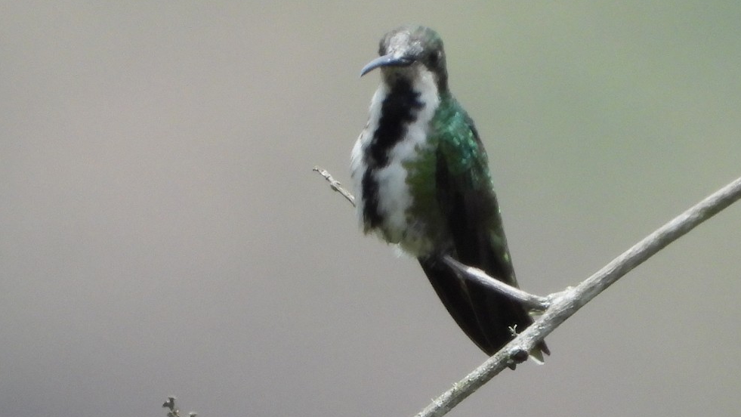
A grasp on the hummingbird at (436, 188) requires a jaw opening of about 33 millimetres.
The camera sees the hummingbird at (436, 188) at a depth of 384 millimetres.
